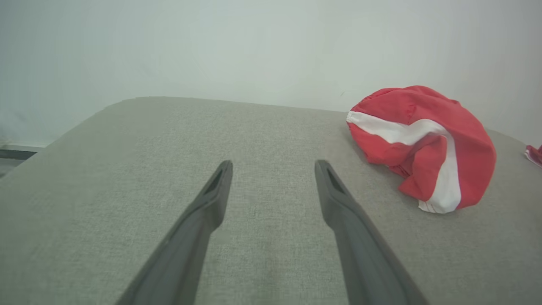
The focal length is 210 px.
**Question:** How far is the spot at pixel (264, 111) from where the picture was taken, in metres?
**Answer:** roughly 0.423 metres

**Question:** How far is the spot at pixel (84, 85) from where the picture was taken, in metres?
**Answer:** roughly 0.583 metres

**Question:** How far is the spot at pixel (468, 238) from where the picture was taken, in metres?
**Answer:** roughly 0.220 metres

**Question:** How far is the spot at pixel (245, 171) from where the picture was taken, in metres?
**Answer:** roughly 0.260 metres

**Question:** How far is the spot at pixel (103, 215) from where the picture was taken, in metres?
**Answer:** roughly 0.197 metres

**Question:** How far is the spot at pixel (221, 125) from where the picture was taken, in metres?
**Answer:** roughly 0.351 metres

